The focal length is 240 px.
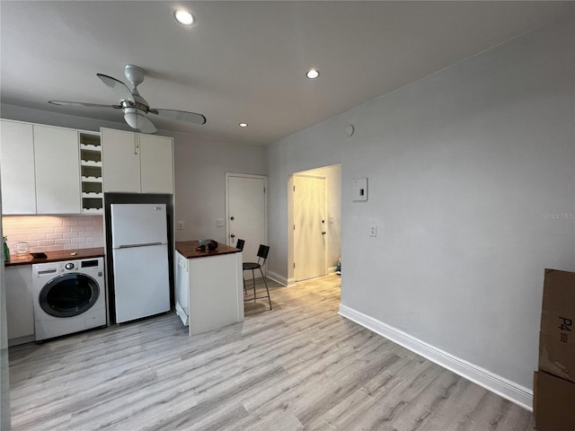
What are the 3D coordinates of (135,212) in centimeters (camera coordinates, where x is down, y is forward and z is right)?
(-4, 291, -182)

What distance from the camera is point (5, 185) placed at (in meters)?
2.52

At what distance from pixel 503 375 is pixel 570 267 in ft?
3.11

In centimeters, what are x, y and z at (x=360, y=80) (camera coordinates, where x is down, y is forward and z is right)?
(-127, 228, 69)

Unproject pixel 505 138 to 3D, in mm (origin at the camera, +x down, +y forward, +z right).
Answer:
(-568, 1801, 1612)

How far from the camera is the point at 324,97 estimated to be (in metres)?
2.63

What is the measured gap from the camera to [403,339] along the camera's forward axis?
8.13ft

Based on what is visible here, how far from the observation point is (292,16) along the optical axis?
1.53 meters

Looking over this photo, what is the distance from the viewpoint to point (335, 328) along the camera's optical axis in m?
2.83

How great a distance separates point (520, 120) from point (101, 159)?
3.95 meters

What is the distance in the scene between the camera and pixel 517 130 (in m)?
1.75

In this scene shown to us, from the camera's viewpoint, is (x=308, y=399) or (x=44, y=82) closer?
(x=308, y=399)

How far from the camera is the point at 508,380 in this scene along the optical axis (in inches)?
71.9

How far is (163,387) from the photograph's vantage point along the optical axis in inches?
76.4

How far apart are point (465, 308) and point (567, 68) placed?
5.94 feet

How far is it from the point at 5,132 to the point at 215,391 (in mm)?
3235

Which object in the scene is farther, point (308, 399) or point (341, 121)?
point (341, 121)

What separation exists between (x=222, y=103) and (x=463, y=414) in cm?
345

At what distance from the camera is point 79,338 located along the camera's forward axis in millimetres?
2650

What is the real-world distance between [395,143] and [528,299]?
1.66 m

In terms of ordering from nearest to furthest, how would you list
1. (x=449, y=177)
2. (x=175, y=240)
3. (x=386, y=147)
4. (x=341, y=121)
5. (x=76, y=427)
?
(x=76, y=427), (x=449, y=177), (x=386, y=147), (x=341, y=121), (x=175, y=240)

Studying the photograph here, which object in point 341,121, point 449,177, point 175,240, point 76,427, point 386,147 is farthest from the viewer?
point 175,240

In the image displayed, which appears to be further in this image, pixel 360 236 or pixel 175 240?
pixel 175 240
